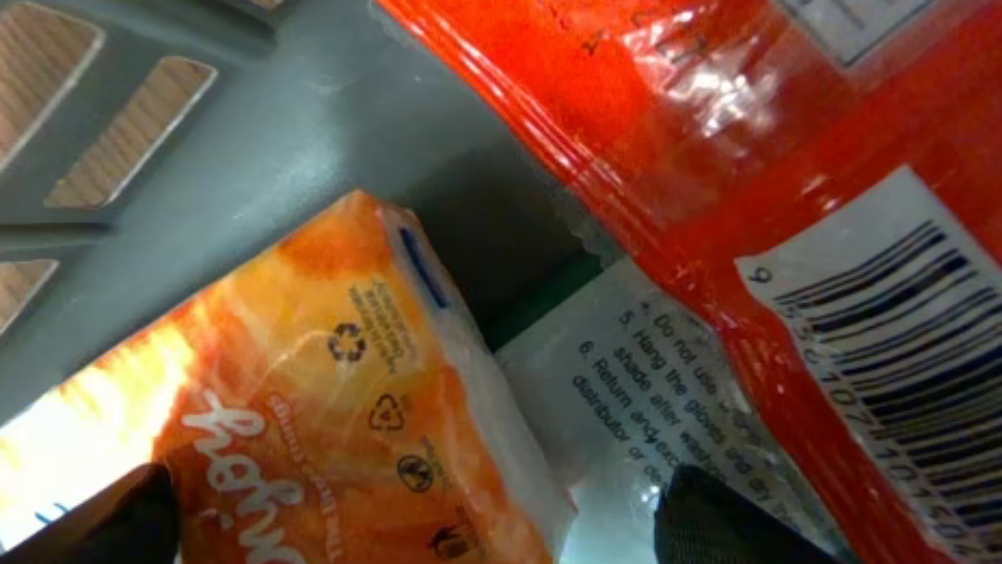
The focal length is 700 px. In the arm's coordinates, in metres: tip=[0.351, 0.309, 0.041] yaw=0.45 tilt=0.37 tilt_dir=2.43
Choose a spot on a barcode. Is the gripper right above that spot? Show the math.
Barcode: at (955, 381)
Where the gripper would land: (403, 504)
Gap right in the picture ≈ 0.059 m
Gap up in the picture ≈ 0.025 m
Picture right, in the arm's axes = (cos(yaw), sin(yaw)) = (cos(0.45), sin(0.45)) = (0.900, 0.435)
Picture up, in the arm's axes = (-sin(yaw), cos(yaw)) = (-0.435, 0.900)
Move = gap right × picture right + gap up × picture up = 0.059 × (0.900, 0.435) + 0.025 × (-0.435, 0.900) = (0.042, 0.048) m
Target = tip + move = (0.351, 0.309) + (0.042, 0.048) = (0.393, 0.357) m
Distance to move = √(0.042² + 0.048²) = 0.064 m
Lined up (within 0.02 m)? 0.064 ≥ 0.02, so no
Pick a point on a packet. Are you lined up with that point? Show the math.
Packet: at (778, 48)
Where the gripper would land: (403, 504)
Gap right in the picture ≈ 0.040 m
Gap up in the picture ≈ 0.057 m
Picture right, in the arm's axes = (cos(yaw), sin(yaw)) = (cos(0.45), sin(0.45)) = (0.900, 0.435)
Picture up, in the arm's axes = (-sin(yaw), cos(yaw)) = (-0.435, 0.900)
Move = gap right × picture right + gap up × picture up = 0.040 × (0.900, 0.435) + 0.057 × (-0.435, 0.900) = (0.011, 0.069) m
Target = tip + move = (0.351, 0.309) + (0.011, 0.069) = (0.362, 0.378) m
Distance to move = √(0.011² + 0.069²) = 0.070 m
Lined up (within 0.02 m)? 0.070 ≥ 0.02, so no
